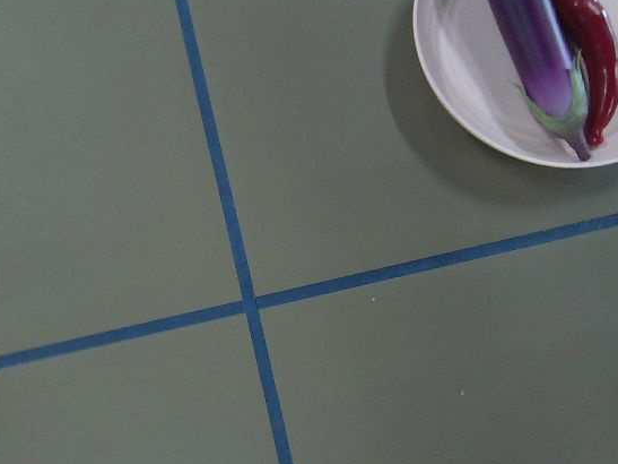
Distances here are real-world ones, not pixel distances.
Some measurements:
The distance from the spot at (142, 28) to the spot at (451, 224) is 11.6 inches.
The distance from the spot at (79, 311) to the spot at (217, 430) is 5.4 inches.
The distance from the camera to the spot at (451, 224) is 16.2 inches.
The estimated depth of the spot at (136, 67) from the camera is 16.7 inches.
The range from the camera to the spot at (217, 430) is 15.1 inches.
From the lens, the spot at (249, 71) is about 16.8 inches away.
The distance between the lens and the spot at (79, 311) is 15.5 inches.
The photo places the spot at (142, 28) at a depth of 16.9 inches.
